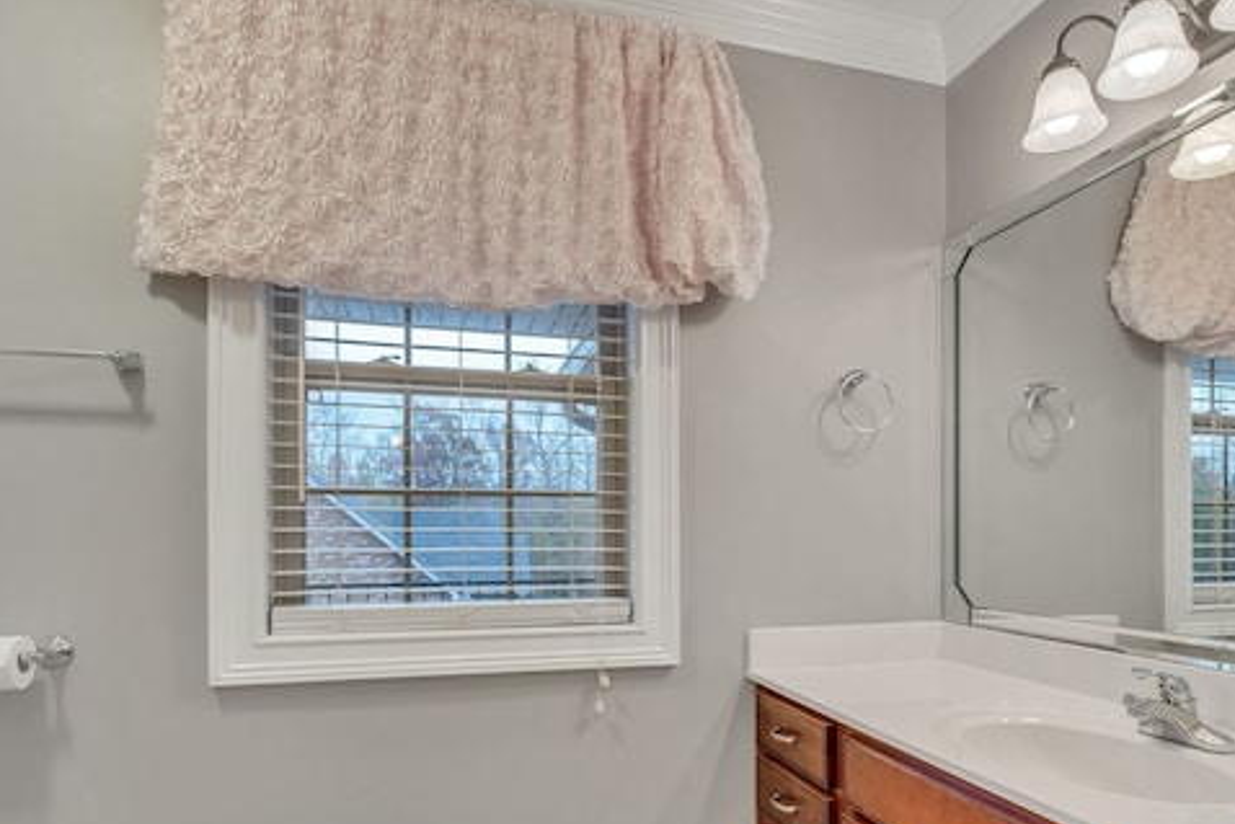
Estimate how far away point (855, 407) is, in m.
2.004
